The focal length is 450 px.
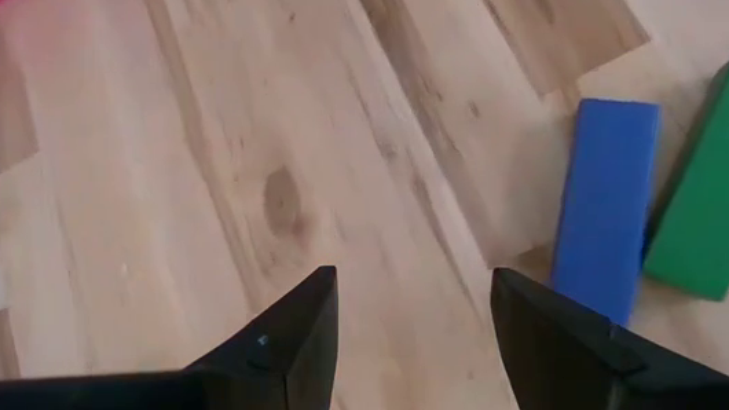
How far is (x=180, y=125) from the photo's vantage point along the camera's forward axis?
0.21 metres

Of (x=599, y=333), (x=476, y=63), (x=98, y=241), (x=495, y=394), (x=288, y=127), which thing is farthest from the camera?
(x=98, y=241)

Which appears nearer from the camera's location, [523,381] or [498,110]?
[523,381]

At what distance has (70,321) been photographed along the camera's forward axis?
0.21 meters

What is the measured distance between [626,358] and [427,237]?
107mm

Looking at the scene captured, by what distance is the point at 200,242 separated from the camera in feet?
0.65

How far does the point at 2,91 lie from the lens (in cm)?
25.6

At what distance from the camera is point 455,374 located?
15.6 cm

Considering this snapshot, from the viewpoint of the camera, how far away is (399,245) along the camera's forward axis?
17.0 cm

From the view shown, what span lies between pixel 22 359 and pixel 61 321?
0.03m

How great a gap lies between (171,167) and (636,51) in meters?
0.20

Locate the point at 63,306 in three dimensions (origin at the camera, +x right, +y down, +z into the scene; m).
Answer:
(-0.142, 0.048, 0.217)

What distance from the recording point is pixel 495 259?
0.519 feet

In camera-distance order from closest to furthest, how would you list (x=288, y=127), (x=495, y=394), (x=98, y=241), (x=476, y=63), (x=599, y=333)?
1. (x=599, y=333)
2. (x=495, y=394)
3. (x=476, y=63)
4. (x=288, y=127)
5. (x=98, y=241)

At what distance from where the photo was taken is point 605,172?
136 millimetres

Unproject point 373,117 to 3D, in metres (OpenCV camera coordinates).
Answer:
(0.004, -0.036, 0.183)

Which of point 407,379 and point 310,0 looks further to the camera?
point 310,0

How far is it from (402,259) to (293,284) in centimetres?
4.6

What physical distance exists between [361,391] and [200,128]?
0.14m

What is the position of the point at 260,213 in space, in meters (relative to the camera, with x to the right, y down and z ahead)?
(-0.044, 0.004, 0.192)

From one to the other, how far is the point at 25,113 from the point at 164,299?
139 mm

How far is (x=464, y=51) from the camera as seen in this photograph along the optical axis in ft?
0.58

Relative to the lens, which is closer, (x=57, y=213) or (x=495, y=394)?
(x=495, y=394)
